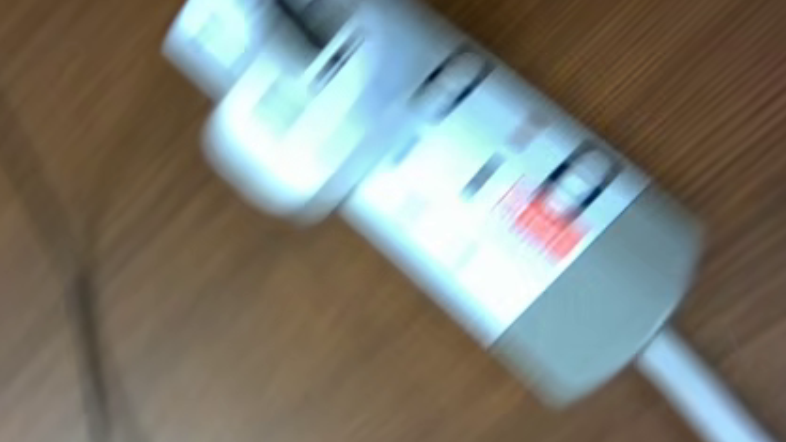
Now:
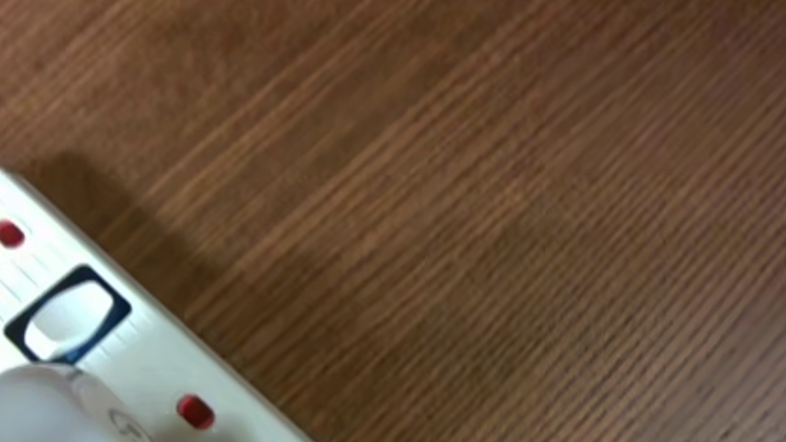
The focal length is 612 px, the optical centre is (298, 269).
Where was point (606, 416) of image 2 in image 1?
[645, 55]
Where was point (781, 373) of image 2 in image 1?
[767, 20]
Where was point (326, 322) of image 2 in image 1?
[472, 17]
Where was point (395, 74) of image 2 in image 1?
out of view
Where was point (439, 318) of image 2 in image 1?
[542, 9]
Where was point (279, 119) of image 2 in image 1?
out of view
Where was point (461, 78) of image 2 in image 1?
out of view
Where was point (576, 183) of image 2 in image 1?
out of view
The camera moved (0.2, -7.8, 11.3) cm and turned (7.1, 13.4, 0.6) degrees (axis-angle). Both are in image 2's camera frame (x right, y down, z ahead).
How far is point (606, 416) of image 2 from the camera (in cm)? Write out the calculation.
Same point in image 1: (645, 55)
Lens distortion: small
Without the rotation = (645, 55) rotated by (-7.1, -13.4, -0.6) degrees = (466, 150)
Shift in y = 150 - 416 = -266 px
Pixels from centre = 150 - 269 = -119 px
Depth = (focal length * move down - pixels from centre * move ahead) / shift = (612 * (-7.8) - (-119) * 11.3) / (-266) = (-4773.6 - (-1344.7)) / (-266) = -3428.9 / (-266) = 12.9 cm
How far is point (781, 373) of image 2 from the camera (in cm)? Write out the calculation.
Same point in image 1: (767, 20)
Lens distortion: small
Without the rotation = (767, 20) rotated by (-7.1, -13.4, -0.6) degrees = (557, 127)
Shift in y = 127 - 373 = -246 px
Pixels from centre = 127 - 269 = -142 px
Depth = (focal length * move down - pixels from centre * move ahead) / shift = (612 * (-7.8) - (-142) * 11.3) / (-246) = (-4773.6 - (-1604.6)) / (-246) = -3169 / (-246) = 12.9 cm
